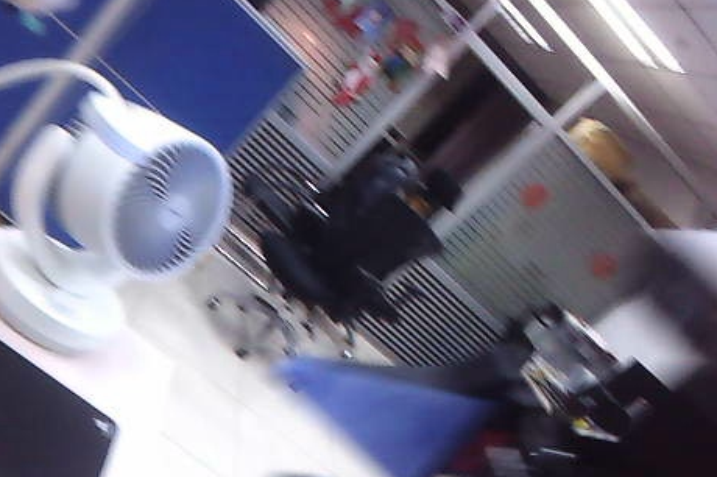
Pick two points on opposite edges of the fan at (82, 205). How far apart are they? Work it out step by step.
Actual size: about 21.5 cm
Edge pixels: (29, 148), (150, 278)
Apparent size = sqrt((150 - 29)^2 + (278 - 148)^2) = 178 px
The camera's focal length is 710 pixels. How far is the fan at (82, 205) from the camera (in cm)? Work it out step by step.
Distance = focal length * actual size / apparent size = 710 * 21.5 / 178 = 85.8 cm
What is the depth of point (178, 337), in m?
3.078
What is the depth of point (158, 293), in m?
3.250
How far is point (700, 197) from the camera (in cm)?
493.7
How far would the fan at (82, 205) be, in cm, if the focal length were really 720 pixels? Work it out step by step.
Distance = focal length * actual size / apparent size = 720 * 21.5 / 178 = 87.0 cm
